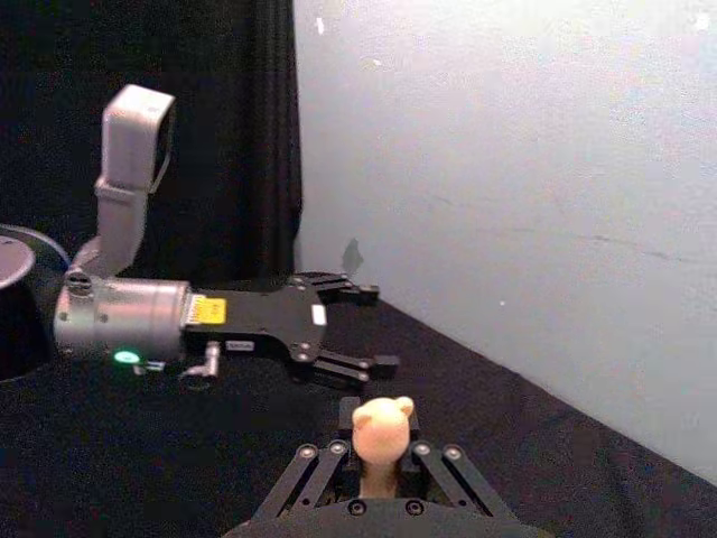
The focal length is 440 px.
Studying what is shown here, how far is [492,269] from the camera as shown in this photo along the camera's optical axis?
0.540 m

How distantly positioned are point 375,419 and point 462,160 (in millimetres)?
484

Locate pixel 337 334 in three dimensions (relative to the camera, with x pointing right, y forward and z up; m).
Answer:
(-0.025, 0.610, -0.090)

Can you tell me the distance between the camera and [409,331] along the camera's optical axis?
62.7 centimetres

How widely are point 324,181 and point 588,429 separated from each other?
62.1 centimetres

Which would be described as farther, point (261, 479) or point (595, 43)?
point (595, 43)

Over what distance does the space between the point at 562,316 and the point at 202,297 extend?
36.4 cm

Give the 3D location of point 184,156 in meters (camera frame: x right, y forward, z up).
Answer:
(-0.344, 0.882, 0.227)

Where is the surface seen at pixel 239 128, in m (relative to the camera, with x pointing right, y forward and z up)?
(-0.244, 0.919, 0.294)

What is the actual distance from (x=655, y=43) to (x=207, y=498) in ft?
1.663

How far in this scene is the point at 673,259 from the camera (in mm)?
372

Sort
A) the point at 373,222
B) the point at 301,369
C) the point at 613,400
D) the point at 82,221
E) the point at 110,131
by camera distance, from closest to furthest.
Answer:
the point at 110,131 < the point at 301,369 < the point at 613,400 < the point at 373,222 < the point at 82,221

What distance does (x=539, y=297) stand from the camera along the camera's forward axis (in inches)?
19.25

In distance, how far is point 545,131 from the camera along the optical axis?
45.8cm

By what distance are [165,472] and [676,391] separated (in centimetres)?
43.5

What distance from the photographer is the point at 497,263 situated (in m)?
0.532

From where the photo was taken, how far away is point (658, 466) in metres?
0.375

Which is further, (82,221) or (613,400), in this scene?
(82,221)

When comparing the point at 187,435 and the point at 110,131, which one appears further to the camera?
the point at 187,435

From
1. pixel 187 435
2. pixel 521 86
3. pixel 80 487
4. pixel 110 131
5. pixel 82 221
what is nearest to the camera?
pixel 110 131

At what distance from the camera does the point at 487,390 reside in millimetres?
484

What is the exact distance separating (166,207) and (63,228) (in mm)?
184

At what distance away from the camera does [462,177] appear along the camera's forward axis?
564 millimetres
